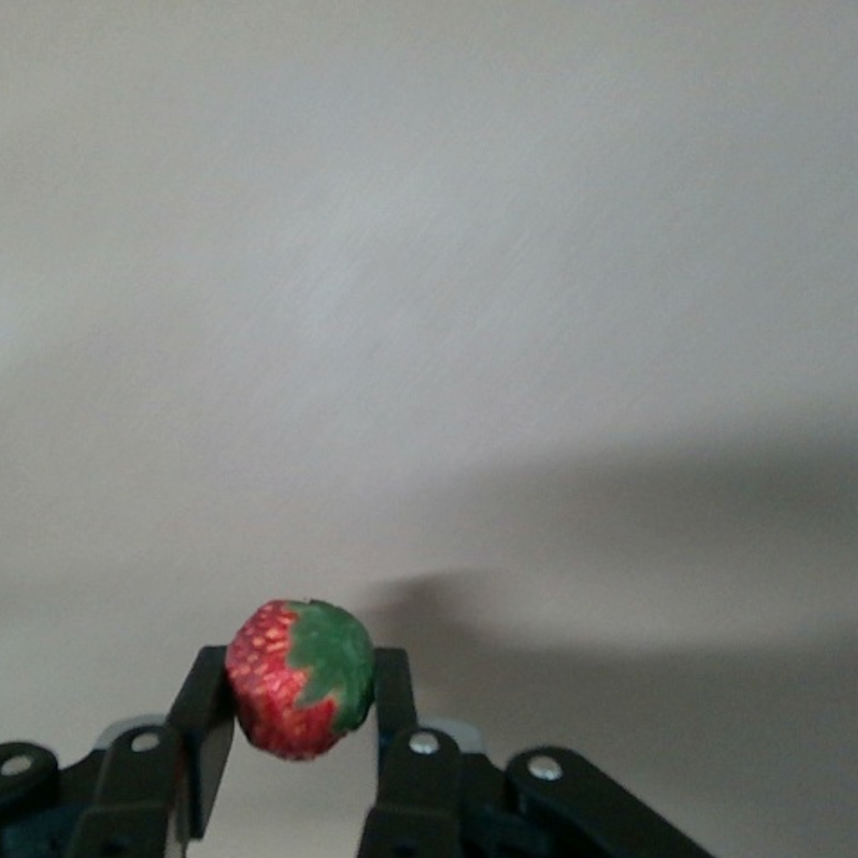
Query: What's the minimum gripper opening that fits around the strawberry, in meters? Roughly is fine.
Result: 0.03 meters.
